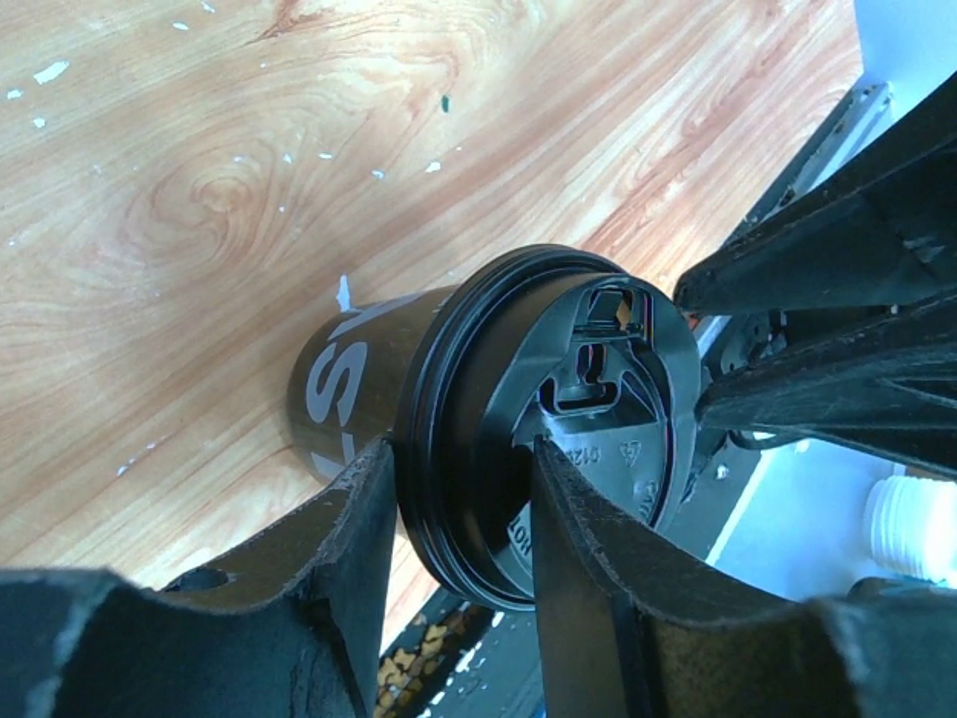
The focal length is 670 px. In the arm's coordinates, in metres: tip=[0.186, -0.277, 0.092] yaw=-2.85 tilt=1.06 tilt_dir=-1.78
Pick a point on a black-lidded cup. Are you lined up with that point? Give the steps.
Black-lidded cup: at (517, 356)
Spot straight below the gripper: (330, 429)
Offset right in the image ≈ -0.001 m
Offset up in the image ≈ 0.021 m
Image right, in the arm's axes = (cos(yaw), sin(yaw)) = (cos(-2.85), sin(-2.85)) = (-0.958, -0.287)
Image up, in the arm's axes = (-sin(yaw), cos(yaw)) = (0.287, -0.958)
Move = offset right * image right + offset up * image up = -0.001 * (-0.958, -0.287) + 0.021 * (0.287, -0.958) = (0.007, -0.020) m
New position = tip + move = (0.186, -0.277) + (0.007, -0.020) = (0.193, -0.297) m
Distance to move = sqrt(0.007^2 + (-0.020)^2) = 0.021 m
Lined up (within 0.02 m)? 0.021 >= 0.02, so no
